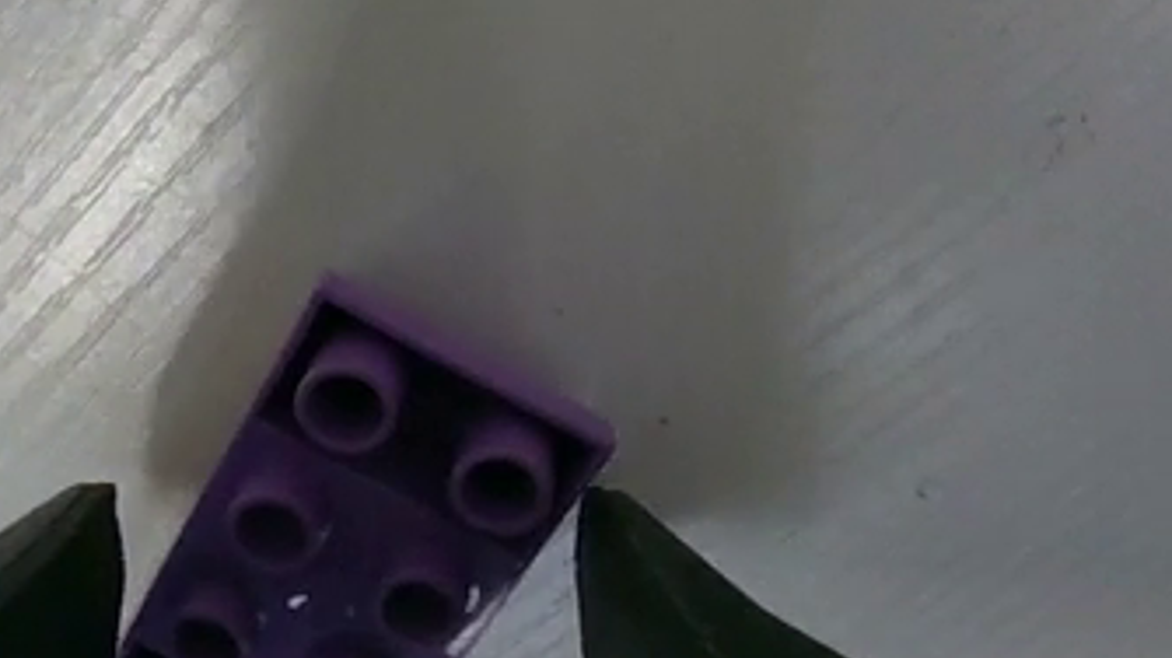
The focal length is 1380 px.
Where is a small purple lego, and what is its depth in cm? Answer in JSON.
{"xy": [351, 572], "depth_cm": 13.6}
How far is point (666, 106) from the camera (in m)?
0.13
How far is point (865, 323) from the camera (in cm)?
13.5
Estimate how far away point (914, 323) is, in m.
0.13
